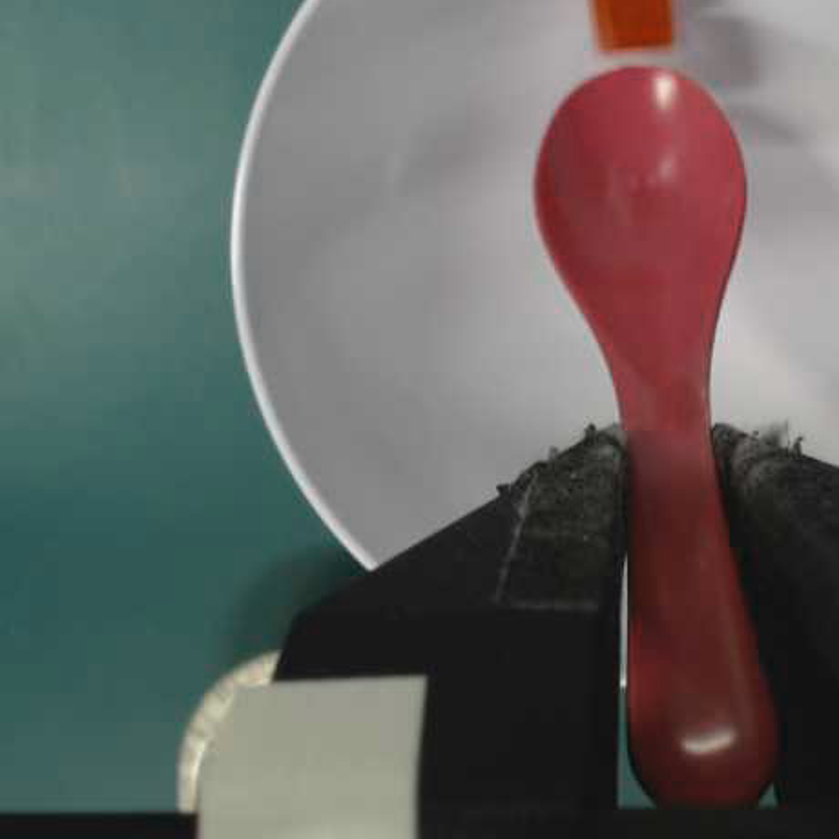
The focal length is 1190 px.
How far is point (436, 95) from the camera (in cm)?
25.2
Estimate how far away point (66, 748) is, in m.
0.308
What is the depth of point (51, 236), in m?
0.304
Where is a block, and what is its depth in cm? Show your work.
Position in the image: (633, 8)
Edge pixels: (591, 8), (672, 8)
Size in pixels = 672 − 591 = 81 px
Real size ≈ 1.7 cm
Depth = focal length × real size / size in pixels = 1190 × 1.7 / 81 = 25.0 cm
